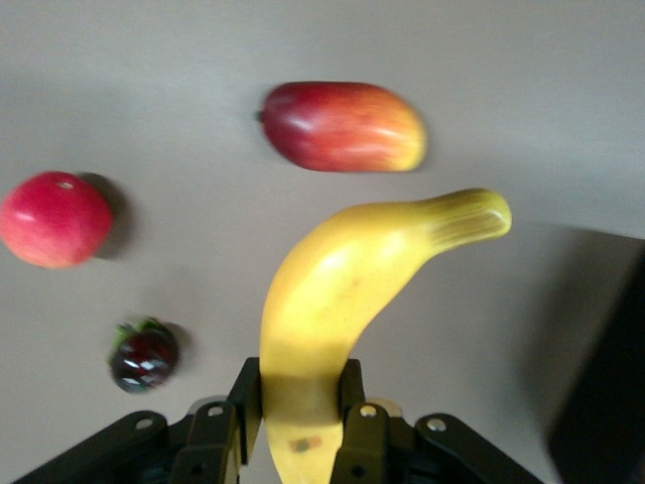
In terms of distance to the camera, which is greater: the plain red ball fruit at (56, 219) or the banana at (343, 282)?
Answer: The plain red ball fruit is the farther one.
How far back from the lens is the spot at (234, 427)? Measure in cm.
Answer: 11.1 cm from the camera.
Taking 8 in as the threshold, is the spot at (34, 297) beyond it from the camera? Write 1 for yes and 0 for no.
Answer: 1
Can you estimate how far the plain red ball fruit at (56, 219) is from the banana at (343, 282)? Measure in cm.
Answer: 27.5 cm
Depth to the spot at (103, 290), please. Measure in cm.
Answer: Approximately 38.2 cm.
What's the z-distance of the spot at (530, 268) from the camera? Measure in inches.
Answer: Its depth is about 13.3 in.
